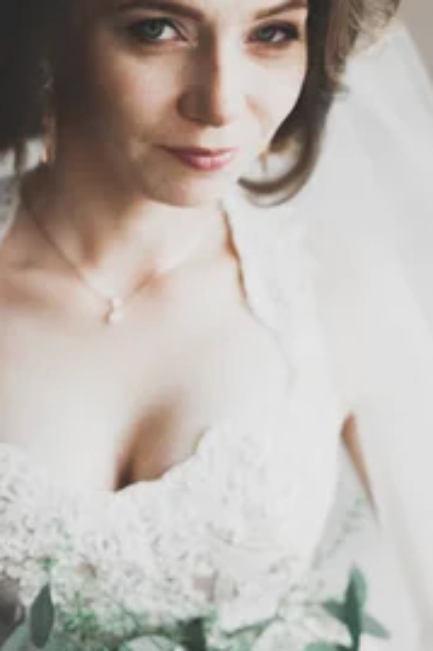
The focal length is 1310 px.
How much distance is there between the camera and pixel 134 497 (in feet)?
2.78

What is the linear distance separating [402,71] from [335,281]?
162mm

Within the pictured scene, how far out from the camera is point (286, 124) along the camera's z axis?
91 centimetres

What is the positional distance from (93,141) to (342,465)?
0.39 meters

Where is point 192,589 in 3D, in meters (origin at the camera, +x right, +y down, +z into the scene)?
(-0.02, 0.18, 0.87)

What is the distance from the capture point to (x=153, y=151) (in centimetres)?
79

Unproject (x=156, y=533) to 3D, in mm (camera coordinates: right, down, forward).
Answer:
(-39, 136, 848)

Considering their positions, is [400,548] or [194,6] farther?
[400,548]

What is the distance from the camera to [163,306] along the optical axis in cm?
93

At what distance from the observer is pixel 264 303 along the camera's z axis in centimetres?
94

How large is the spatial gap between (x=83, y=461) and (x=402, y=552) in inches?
10.1

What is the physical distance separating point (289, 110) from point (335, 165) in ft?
0.53

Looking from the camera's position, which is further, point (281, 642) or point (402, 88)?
point (402, 88)

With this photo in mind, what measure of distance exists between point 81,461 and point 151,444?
49mm

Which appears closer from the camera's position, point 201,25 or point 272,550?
point 201,25

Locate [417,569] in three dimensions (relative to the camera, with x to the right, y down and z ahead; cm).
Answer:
(15, 18, 96)

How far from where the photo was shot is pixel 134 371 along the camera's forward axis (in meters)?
0.91

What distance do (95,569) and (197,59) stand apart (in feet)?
1.08

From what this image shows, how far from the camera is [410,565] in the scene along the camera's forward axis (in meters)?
0.97

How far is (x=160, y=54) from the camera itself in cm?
76

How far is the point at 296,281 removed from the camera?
0.95 meters
